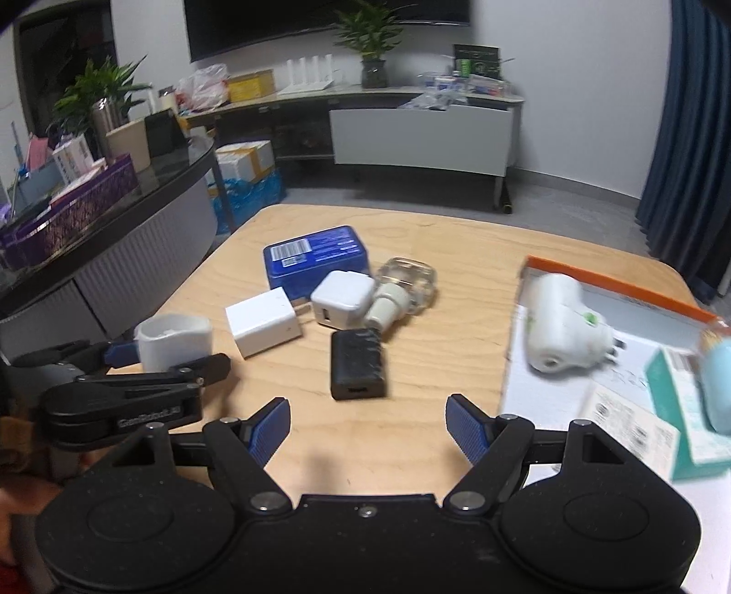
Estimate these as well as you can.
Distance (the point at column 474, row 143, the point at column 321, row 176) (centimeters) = 81
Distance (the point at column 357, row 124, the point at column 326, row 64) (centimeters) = 55
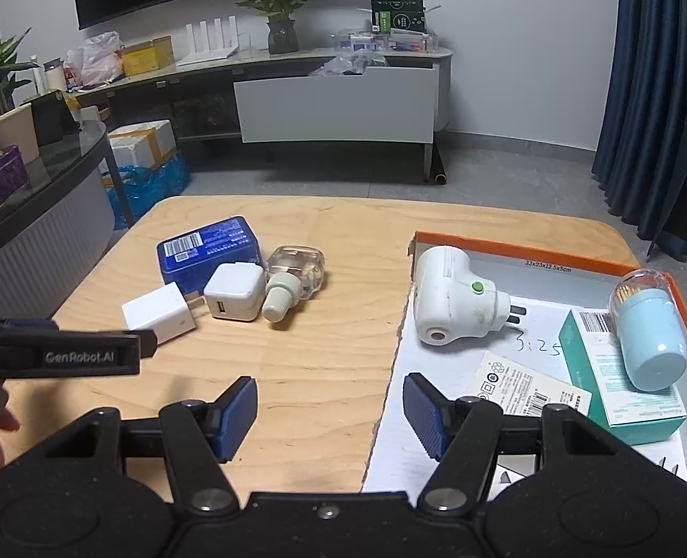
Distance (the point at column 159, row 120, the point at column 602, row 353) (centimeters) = 151
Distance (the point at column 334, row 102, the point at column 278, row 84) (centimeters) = 18
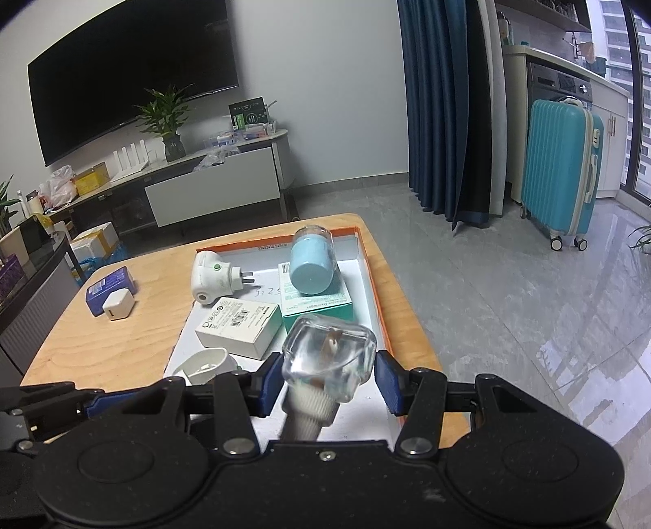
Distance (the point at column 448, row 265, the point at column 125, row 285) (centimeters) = 101
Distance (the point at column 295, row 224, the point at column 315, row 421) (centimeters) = 46
